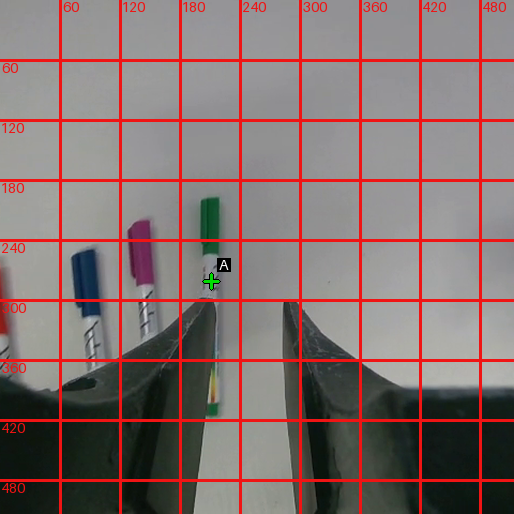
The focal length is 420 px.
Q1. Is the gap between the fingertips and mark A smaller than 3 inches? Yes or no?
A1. No

